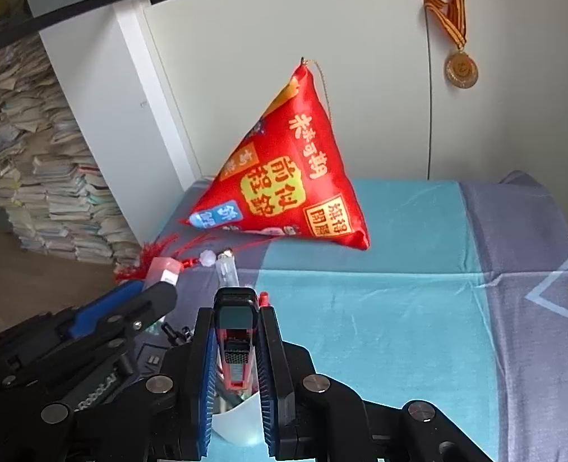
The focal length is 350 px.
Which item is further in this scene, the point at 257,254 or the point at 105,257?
the point at 105,257

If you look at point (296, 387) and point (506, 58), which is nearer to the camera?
point (296, 387)

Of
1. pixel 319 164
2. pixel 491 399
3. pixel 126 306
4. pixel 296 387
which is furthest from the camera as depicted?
pixel 319 164

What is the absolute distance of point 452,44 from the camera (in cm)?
48.6

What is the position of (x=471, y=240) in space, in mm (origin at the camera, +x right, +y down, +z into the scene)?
(223, 11, 367)

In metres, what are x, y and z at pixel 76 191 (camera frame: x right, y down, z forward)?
(-0.684, -0.134, 0.993)

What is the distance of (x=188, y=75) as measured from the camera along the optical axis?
2.071 feet

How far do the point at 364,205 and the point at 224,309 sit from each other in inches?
14.10

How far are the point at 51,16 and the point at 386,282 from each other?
0.562 metres

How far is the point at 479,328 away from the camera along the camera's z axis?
0.286 metres

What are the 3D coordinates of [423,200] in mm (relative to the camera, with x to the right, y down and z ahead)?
(187, -39, 432)

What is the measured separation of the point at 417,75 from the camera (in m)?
0.543

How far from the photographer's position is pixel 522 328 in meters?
0.271

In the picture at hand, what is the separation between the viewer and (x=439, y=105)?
570mm

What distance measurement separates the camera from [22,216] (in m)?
1.200

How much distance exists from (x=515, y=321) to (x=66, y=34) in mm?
871

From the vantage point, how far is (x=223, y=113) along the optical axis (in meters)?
0.679

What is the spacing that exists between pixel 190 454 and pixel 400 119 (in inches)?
25.61

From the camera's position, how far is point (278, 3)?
0.505 meters

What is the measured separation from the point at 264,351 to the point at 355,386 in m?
0.212

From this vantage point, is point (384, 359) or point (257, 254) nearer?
point (384, 359)

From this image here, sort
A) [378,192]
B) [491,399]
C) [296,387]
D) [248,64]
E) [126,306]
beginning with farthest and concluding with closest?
1. [248,64]
2. [378,192]
3. [491,399]
4. [126,306]
5. [296,387]

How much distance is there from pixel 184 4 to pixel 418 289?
607mm
